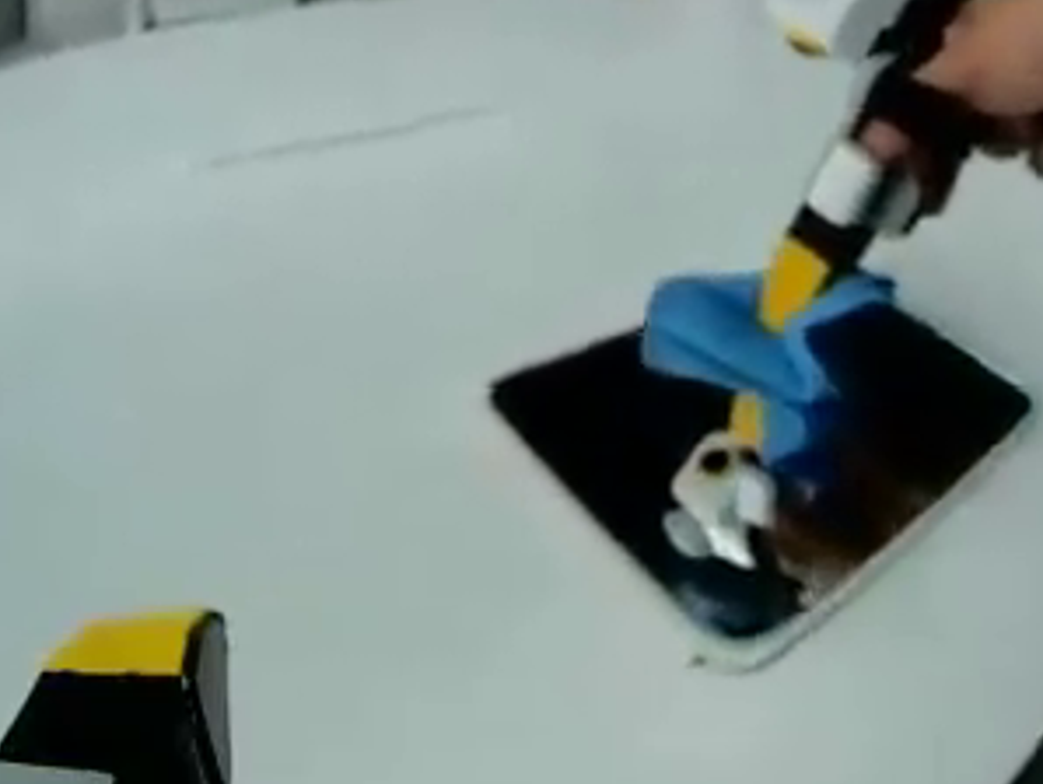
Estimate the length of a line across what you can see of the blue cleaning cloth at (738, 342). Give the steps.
True span ≈ 9.2 cm
Edge pixels: (647, 308), (827, 377)
Span in the image = √((827 - 647)² + (377 - 308)²) = 193 px
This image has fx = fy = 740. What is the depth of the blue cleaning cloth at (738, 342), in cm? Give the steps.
Depth = focal length · true span / span in the image = 740 · 9.2 / 193 = 35.3 cm
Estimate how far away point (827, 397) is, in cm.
32.9
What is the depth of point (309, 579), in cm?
22.8
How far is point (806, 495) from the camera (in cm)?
28.0
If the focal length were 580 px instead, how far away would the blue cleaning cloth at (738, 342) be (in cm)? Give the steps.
Depth = focal length · true span / span in the image = 580 · 9.2 / 193 = 27.6 cm
